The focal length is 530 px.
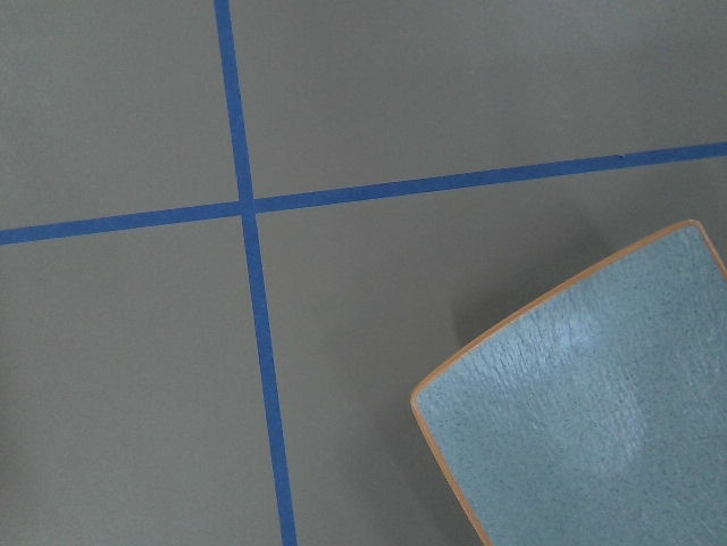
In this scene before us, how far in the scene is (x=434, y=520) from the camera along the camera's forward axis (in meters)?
0.37

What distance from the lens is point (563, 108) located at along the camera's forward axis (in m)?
0.38

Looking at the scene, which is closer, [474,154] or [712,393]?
[712,393]

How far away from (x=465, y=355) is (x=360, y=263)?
10.2 cm

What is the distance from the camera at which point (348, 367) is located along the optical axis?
366 mm

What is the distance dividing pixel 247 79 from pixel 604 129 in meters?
0.26

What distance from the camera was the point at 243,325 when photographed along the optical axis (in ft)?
1.19

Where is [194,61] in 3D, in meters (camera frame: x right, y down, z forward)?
(-0.116, -0.146, 0.362)

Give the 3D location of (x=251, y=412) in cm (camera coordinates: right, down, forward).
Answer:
(-7.7, 9.4, 36.2)

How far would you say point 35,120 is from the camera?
355 mm

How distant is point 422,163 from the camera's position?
37.0 cm

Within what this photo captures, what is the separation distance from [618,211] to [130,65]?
356mm

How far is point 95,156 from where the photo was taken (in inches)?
14.07

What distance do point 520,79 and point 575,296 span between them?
16.4 cm

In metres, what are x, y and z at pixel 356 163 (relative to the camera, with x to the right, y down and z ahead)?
(-0.005, -0.078, 0.368)

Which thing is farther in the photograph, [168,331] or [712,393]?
[168,331]

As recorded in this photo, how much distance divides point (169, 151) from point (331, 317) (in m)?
0.16

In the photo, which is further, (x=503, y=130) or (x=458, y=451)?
(x=503, y=130)

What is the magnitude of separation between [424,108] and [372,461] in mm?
249

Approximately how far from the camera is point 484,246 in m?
0.37

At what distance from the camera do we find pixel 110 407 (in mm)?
357
